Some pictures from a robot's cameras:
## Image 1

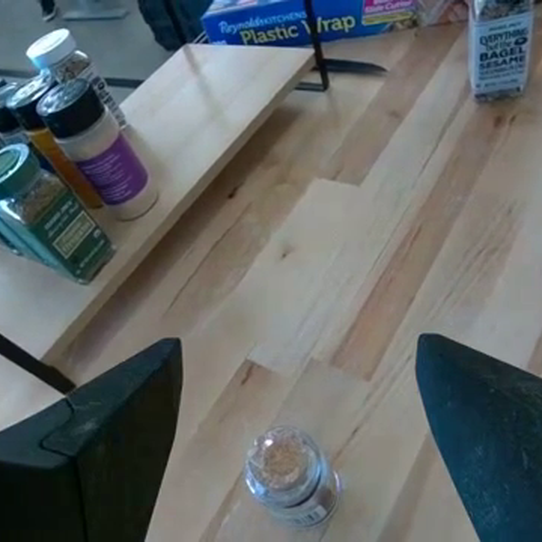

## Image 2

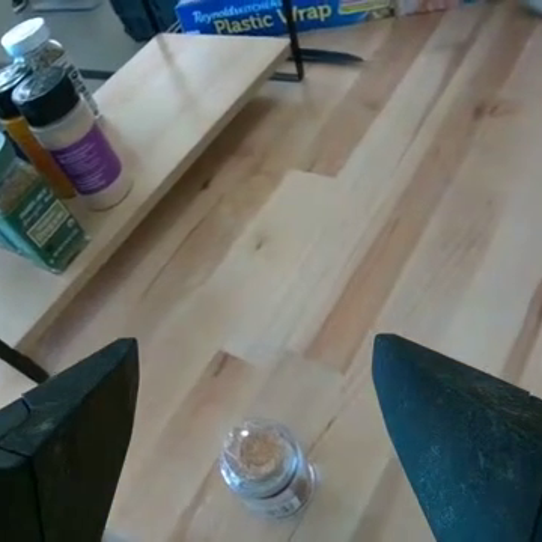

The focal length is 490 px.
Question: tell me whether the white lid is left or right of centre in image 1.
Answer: left

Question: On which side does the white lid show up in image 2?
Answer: left

